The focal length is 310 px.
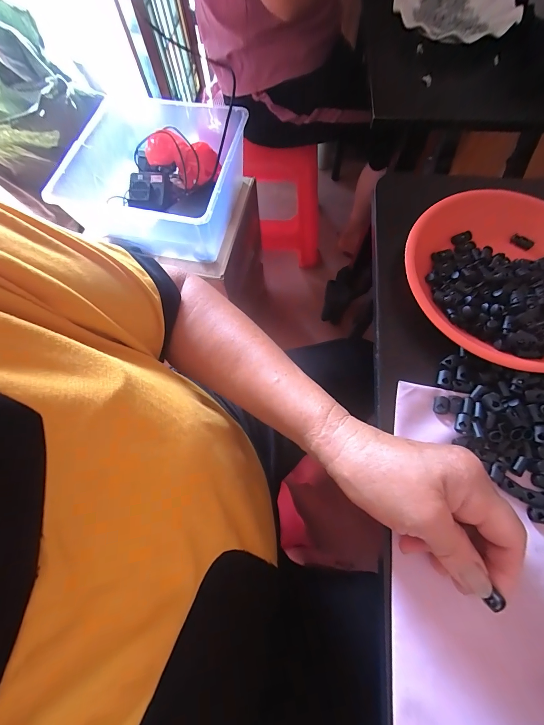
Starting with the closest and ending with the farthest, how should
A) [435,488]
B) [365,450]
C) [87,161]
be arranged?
[435,488] → [365,450] → [87,161]

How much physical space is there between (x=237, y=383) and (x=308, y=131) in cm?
70.5

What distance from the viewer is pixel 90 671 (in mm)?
144

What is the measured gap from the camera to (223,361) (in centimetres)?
26.9

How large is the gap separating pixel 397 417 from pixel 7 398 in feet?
0.85

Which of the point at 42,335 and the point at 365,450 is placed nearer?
the point at 42,335

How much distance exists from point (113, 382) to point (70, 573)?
8.6cm

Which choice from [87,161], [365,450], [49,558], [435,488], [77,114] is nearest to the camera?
[49,558]

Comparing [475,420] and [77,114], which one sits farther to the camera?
[77,114]

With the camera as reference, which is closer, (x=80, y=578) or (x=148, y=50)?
(x=80, y=578)

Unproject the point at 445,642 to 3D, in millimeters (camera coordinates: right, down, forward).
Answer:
(116, 185, 220)

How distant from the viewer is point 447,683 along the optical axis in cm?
21.5

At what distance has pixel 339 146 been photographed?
44.10 inches

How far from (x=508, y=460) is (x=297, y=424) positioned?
0.17 metres

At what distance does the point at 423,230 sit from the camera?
300mm

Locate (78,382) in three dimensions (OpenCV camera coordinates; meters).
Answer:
(-0.096, 0.009, 0.153)

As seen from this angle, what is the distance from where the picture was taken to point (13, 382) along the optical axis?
0.13 m

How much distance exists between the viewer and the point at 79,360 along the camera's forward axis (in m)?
0.16

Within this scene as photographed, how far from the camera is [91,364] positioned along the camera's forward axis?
0.533 ft

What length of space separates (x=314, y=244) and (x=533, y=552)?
3.314 feet

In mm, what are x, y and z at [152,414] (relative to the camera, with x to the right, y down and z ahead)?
(-69, 28, 180)

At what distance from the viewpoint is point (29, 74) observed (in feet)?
2.51

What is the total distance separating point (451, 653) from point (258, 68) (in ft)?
2.88
